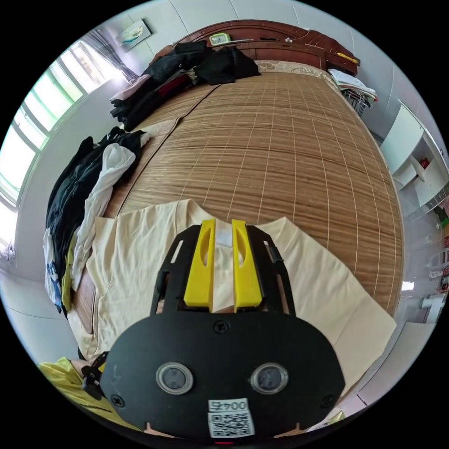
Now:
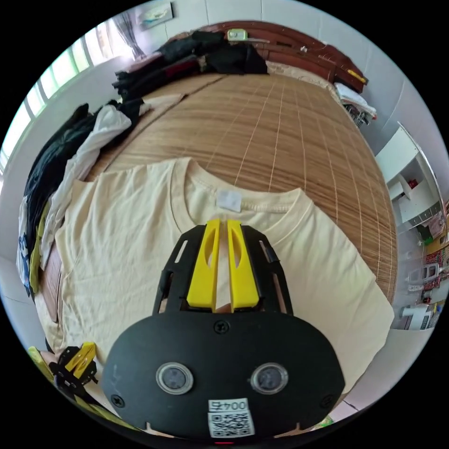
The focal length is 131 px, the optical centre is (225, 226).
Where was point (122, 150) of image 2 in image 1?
[132, 187]
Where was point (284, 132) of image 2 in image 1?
[275, 148]
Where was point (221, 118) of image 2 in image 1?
[214, 144]
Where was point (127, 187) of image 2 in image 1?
[142, 226]
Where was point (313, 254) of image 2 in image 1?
[299, 278]
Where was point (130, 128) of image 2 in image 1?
[135, 163]
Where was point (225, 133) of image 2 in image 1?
[218, 163]
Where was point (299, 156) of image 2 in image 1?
[291, 177]
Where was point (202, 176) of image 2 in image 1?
[200, 215]
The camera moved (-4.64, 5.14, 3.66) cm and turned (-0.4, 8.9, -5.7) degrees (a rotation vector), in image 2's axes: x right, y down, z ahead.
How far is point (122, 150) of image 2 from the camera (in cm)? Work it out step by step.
Same point in image 1: (132, 187)
Lens distortion: too large to triangulate
Estimated depth ≈ 25.9 cm
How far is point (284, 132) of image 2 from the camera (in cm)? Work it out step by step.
Same point in image 1: (275, 148)
Lens distortion: too large to triangulate
Estimated depth ≈ 25.5 cm
